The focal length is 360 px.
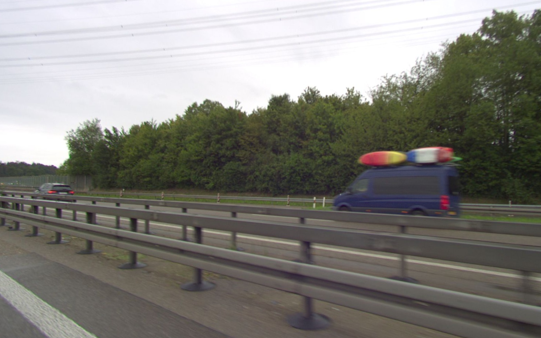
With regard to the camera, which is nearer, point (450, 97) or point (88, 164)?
point (450, 97)

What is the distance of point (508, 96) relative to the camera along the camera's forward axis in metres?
29.3

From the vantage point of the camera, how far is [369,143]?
119ft

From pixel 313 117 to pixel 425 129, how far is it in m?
16.3

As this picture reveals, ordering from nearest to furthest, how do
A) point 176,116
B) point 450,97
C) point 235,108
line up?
point 450,97 < point 235,108 < point 176,116

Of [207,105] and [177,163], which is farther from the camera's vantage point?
[207,105]

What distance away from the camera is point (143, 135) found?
230 feet

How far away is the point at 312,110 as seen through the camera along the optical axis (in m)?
50.9

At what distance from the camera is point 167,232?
1167cm

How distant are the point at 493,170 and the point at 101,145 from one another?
65333mm

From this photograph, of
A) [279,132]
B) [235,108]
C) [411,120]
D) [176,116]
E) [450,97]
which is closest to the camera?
[450,97]

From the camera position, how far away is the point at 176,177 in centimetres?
5508

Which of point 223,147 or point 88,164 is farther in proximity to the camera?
point 88,164

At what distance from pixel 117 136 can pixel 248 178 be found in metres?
33.4

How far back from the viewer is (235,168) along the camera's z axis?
47.7 m

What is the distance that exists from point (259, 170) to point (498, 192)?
35.2 m

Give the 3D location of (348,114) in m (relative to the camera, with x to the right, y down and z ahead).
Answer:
(9.58, -6.48, 44.24)

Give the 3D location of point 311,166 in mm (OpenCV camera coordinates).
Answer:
(4640, -273, 41001)

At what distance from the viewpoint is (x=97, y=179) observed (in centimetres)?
7000

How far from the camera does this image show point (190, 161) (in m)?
50.8

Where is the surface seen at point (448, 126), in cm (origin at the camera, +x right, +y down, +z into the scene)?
(1694, -392, 3391)

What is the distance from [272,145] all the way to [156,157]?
22896 mm

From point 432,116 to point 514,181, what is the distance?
24.3m
